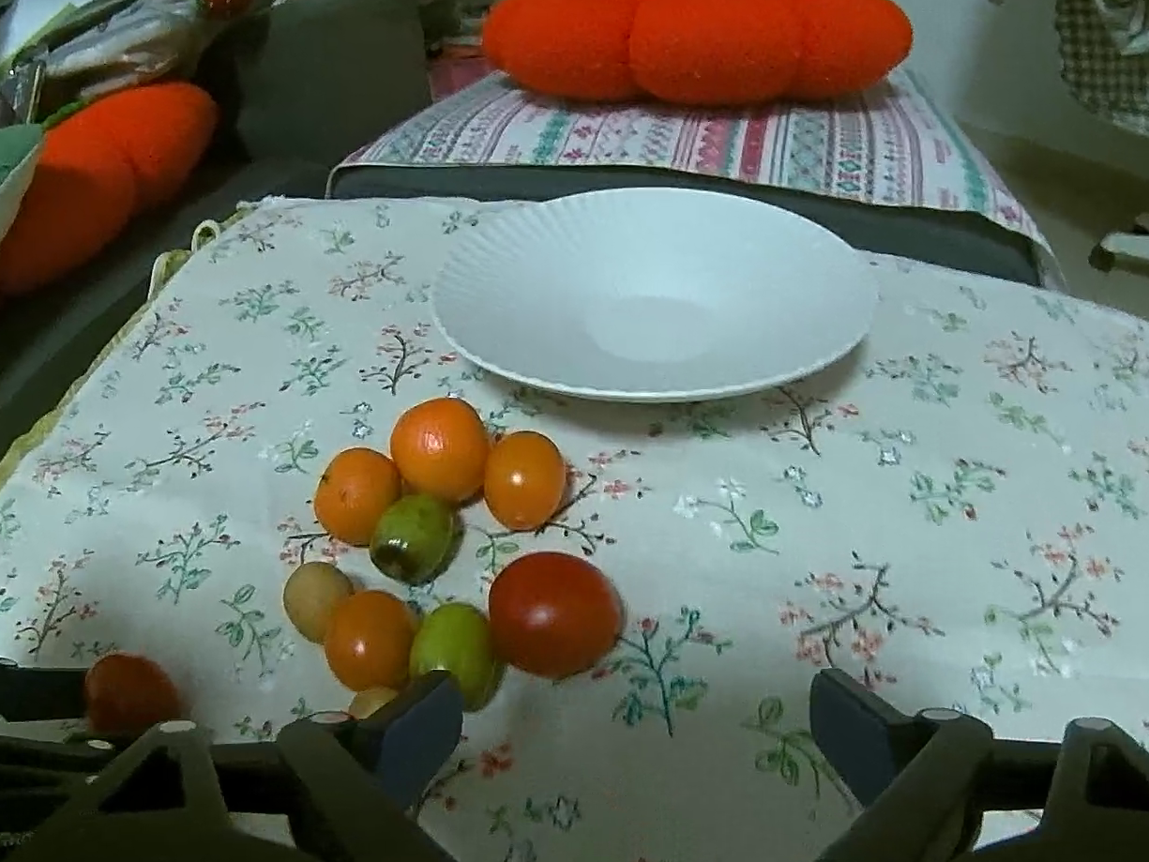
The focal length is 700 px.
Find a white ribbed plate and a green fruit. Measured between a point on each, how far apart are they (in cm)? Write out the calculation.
White ribbed plate: at (606, 294), depth ≈ 36.3 cm
Green fruit: at (455, 641), depth ≈ 20.5 cm
Difference in the image plane ≈ 16.3 cm
Depth difference = 36.3 - 20.5 = 15.8 cm
Total distance = sqrt(difference in the image plane^2 + depth difference^2) = sqrt(16.3^2 + 15.8^2) = 22.7 cm
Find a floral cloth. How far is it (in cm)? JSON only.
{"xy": [1039, 509], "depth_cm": 26.5}
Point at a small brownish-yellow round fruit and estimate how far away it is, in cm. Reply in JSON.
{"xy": [314, 590], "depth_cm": 22.2}
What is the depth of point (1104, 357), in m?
0.34
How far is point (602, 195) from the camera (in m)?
0.38
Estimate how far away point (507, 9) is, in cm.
46.7
